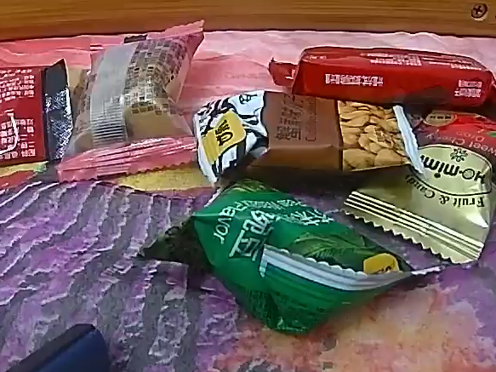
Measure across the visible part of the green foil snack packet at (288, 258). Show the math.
Physical size ~ 3.0 cm
Edge pixels: (259, 319), (313, 208)
Size in pixels = sqrt((313 - 259)**2 + (319 - 208)**2) = 123 px
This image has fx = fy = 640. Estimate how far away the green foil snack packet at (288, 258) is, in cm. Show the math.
Distance from the camera = focal length * physical size / size in pixels = 640 * 3.0 / 123 = 15.6 cm
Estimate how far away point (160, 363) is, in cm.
14.8
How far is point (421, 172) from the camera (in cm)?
19.0
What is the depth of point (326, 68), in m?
0.22
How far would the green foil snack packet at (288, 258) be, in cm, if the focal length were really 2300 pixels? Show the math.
Distance from the camera = focal length * physical size / size in pixels = 2300 * 3.0 / 123 = 56.1 cm
